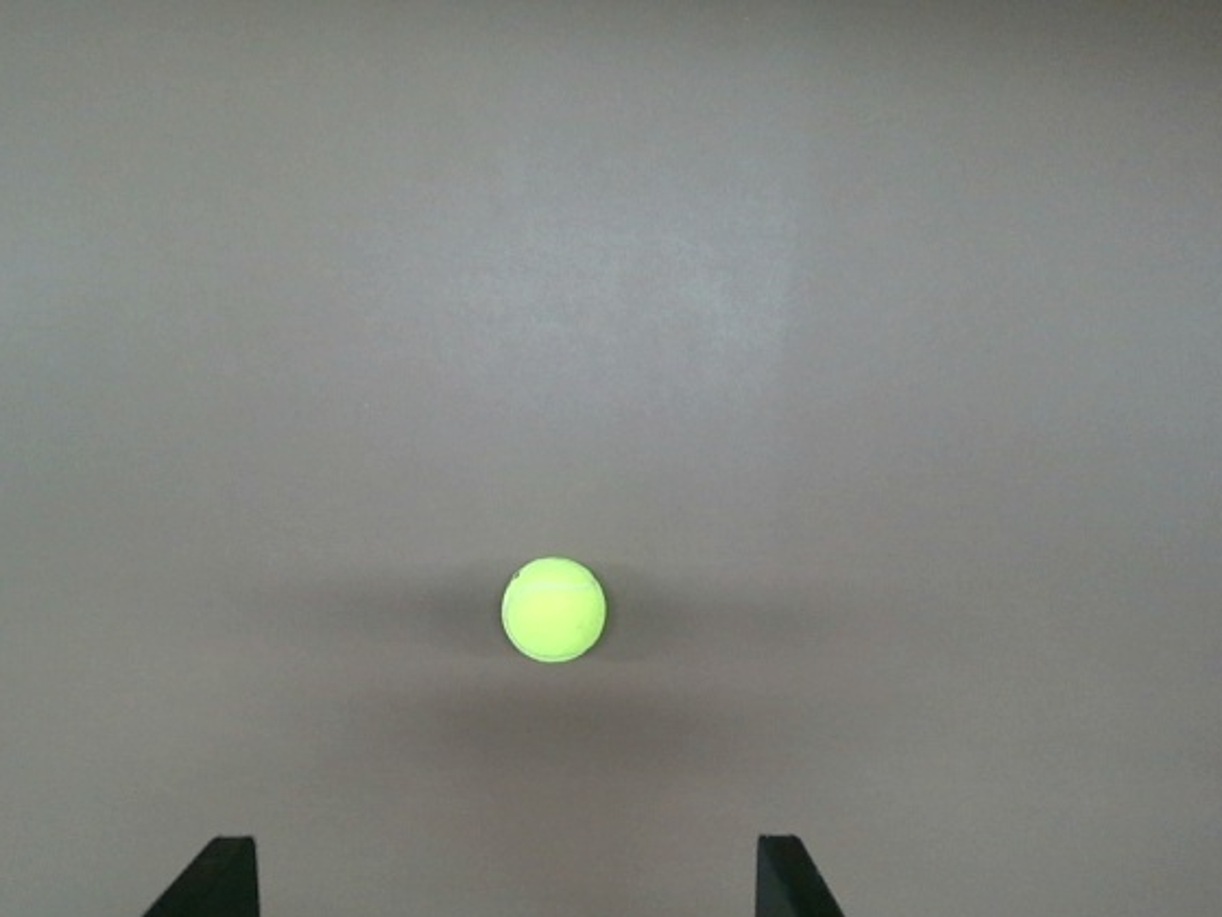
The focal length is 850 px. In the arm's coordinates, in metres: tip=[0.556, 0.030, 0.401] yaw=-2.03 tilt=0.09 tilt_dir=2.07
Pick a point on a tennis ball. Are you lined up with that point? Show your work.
Tennis ball: pixel (553, 599)
Spot straight below the gripper: (579, 530)
Gap right in the picture: about -0.010 m
Gap up in the picture: about -0.018 m
Picture right, in the arm's axes = (cos(yaw), sin(yaw)) = (cos(-2.03), sin(-2.03)) = (-0.443, -0.896)
Picture up, in the arm's axes = (-sin(yaw), cos(yaw)) = (0.896, -0.443)
Move = gap right * picture right + gap up * picture up = -0.010 * (-0.443, -0.896) + (-0.018) * (0.896, -0.443) = (-0.012, 0.017) m
Goal = tip + move = (0.556, 0.030) + (-0.012, 0.017) = (0.544, 0.047) m
Distance to move = sqrt((-0.012)^2 + 0.017^2) = 0.021 m
Lined up (within 0.02 m)? 0.021 >= 0.02, so no
